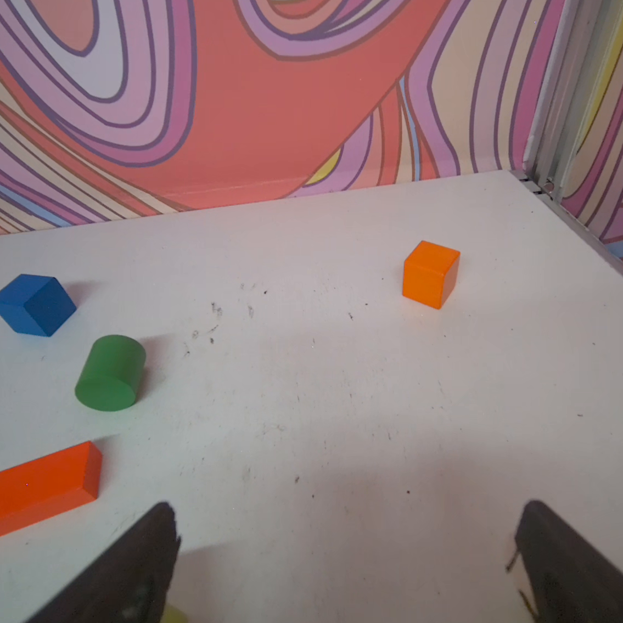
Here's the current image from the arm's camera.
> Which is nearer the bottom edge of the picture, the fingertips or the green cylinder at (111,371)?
the fingertips
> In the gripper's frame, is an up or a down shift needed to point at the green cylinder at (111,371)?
down
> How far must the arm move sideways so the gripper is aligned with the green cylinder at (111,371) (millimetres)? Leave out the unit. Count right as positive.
-133
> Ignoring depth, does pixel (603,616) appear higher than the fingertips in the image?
nope
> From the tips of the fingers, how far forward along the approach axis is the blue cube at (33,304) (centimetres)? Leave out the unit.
16.8
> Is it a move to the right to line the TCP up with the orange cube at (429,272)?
yep
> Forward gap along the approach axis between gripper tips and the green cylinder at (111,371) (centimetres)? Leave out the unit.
10.9
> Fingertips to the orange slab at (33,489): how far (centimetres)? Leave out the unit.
17.4
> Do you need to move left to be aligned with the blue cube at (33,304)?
yep
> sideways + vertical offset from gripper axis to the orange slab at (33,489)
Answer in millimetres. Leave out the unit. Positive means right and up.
[-151, -62]
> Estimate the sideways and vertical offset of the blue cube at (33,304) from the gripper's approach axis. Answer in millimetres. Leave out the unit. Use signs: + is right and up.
[-219, -21]
